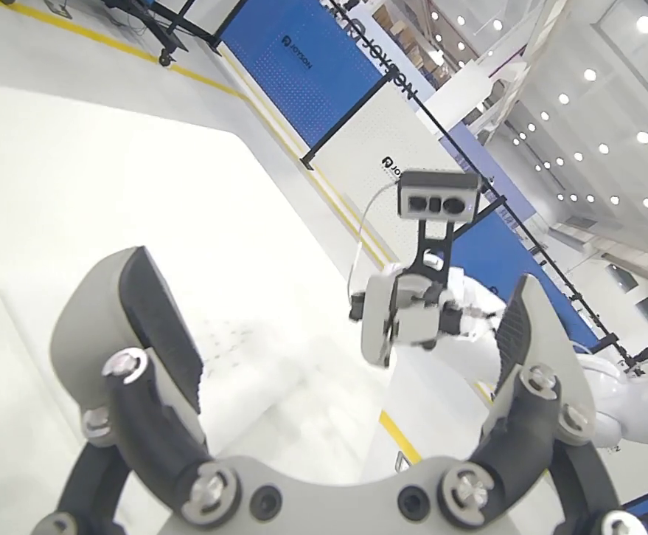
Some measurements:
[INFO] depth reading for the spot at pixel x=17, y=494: 204 mm
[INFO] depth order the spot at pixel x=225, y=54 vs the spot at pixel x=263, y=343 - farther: the spot at pixel x=225, y=54
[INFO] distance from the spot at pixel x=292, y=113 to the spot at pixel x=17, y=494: 3463 mm
